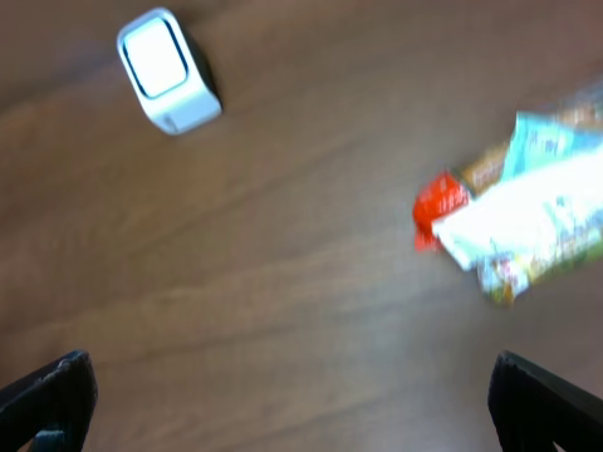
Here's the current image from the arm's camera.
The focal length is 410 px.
The red packet at pixel 442,196 lies at roughly 388 mm from the camera.
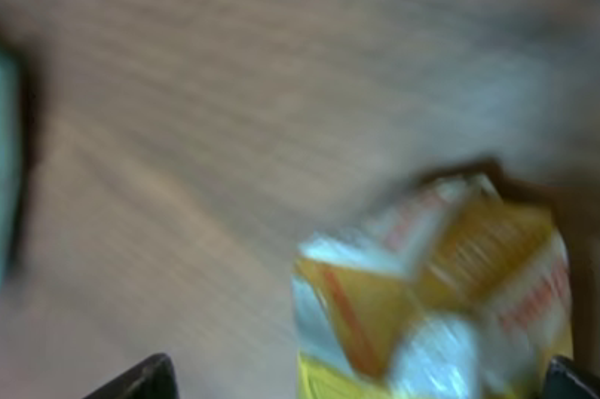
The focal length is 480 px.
The wrapper at pixel 431,287 lies at roughly 91 mm from the camera.
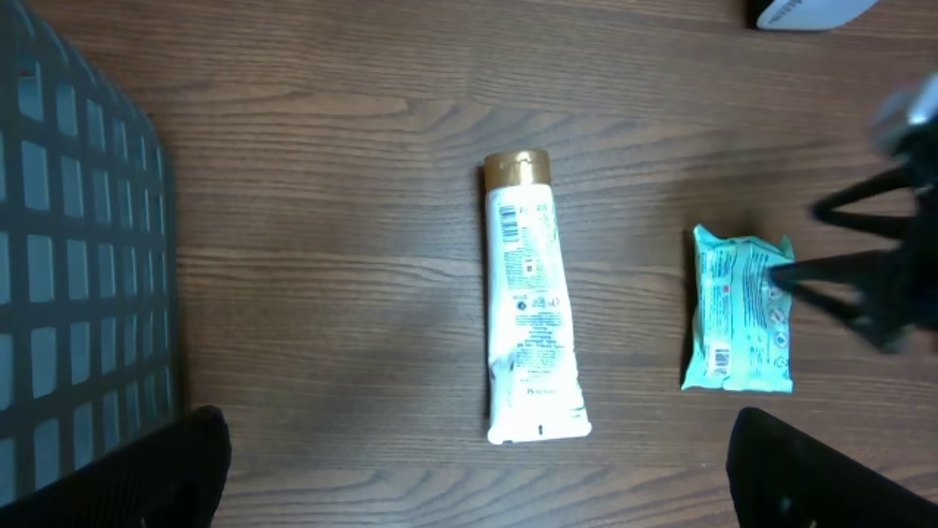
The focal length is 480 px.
The tube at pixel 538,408 lies at roughly 340 mm from the camera.
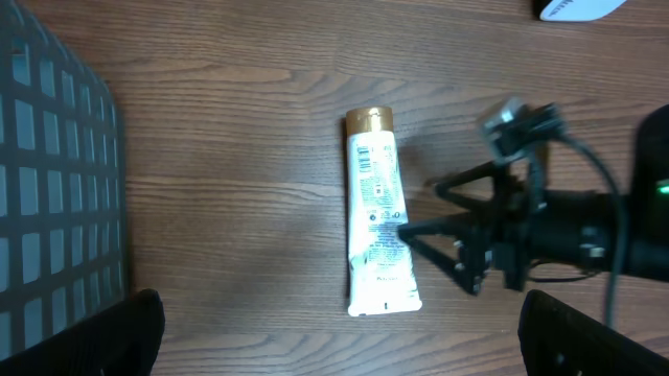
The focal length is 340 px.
The gold cap lies at roughly 331 mm from the camera.
